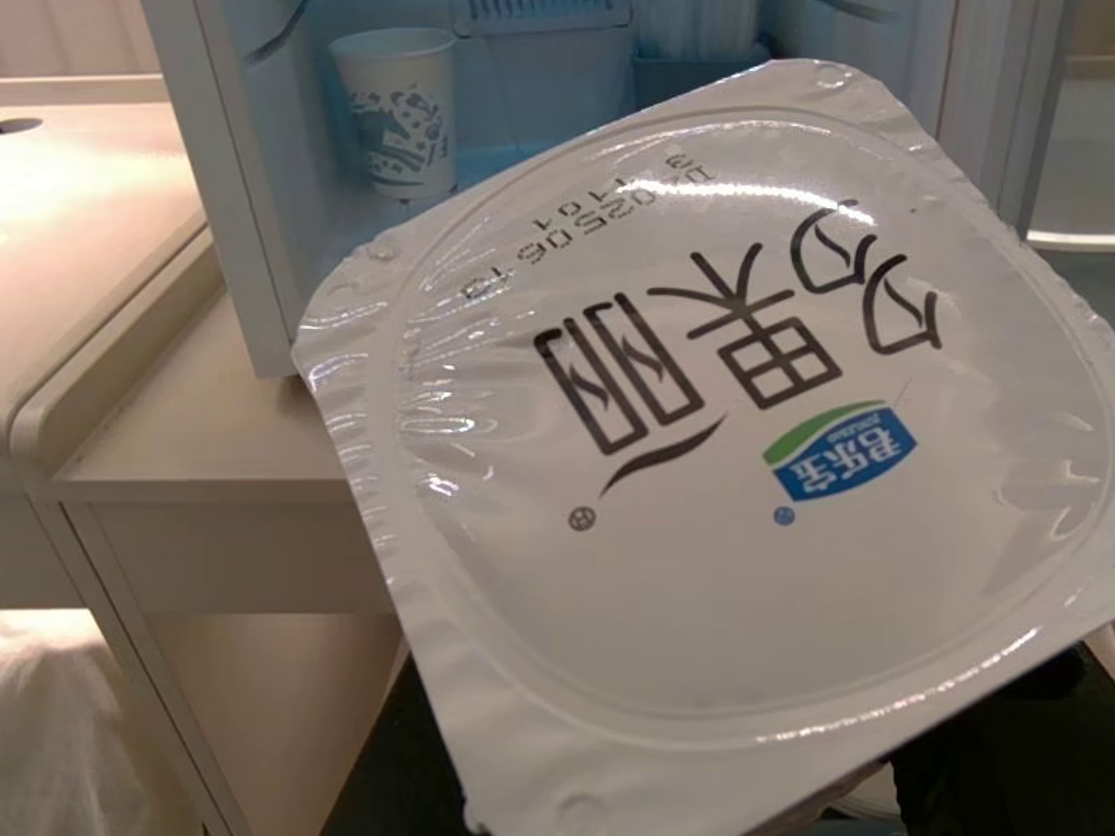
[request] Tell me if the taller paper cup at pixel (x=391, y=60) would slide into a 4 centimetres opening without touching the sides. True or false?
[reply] false
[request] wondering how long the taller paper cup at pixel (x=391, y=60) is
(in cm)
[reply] 9.4
